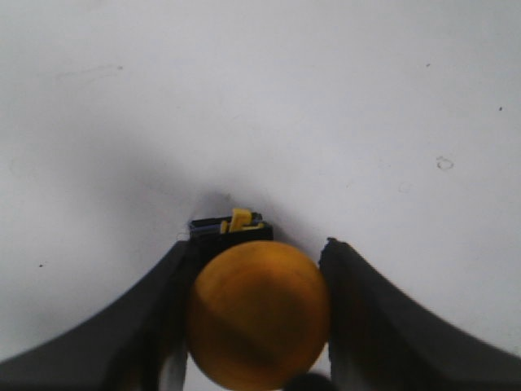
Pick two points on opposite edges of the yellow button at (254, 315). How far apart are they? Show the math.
Actual span ≈ 3.7 cm
Opposite edges: (187, 315), (329, 315)
Apparent span = 329 - 187 = 142 px
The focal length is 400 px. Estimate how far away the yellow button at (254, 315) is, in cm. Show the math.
Depth = focal length * actual span / apparent span = 400 * 3.7 / 142 = 10.4 cm
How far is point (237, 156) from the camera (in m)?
0.175
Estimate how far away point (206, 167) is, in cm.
17.2
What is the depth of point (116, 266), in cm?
16.5
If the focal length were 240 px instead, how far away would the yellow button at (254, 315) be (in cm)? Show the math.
Depth = focal length * actual span / apparent span = 240 * 3.7 / 142 = 6.3 cm
